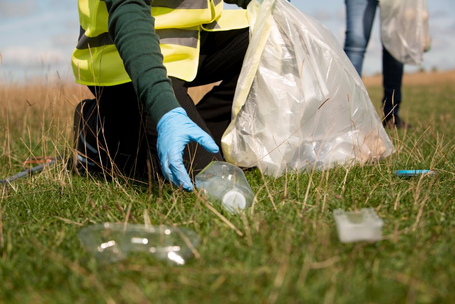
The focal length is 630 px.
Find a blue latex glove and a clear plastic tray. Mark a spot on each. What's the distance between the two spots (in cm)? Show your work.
Blue latex glove: pixel (176, 143), depth ≈ 138.3 cm
Clear plastic tray: pixel (358, 225), depth ≈ 117.1 cm
Gap across the image ≈ 38.8 cm
Depth gap = 138.3 − 117.1 = 21.2 cm
Straight-line distance = √(gap across the image² + depth gap²) = √(38.8² + 21.2²) = 44.2 cm
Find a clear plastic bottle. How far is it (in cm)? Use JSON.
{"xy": [140, 241], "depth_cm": 120.0}
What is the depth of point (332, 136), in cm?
165.9
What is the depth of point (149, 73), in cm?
139.8
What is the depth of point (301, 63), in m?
1.570
